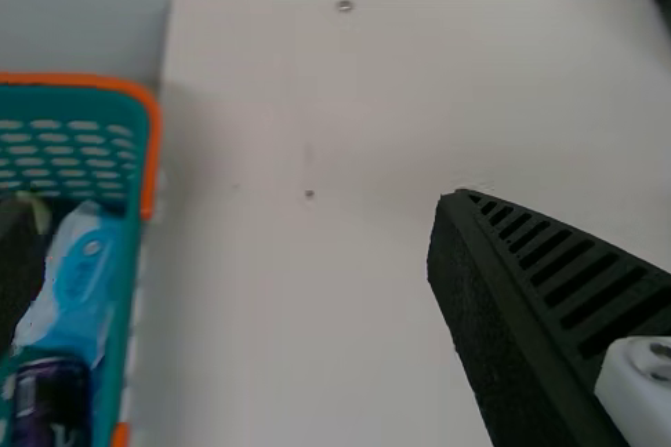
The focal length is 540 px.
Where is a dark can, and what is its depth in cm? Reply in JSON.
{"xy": [50, 424], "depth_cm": 42.1}
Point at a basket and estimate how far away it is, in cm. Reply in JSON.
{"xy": [153, 148], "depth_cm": 37.6}
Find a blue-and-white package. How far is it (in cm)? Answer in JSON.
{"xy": [80, 279], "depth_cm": 48.5}
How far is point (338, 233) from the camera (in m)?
0.413
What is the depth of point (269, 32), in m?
0.513
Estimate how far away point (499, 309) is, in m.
0.082
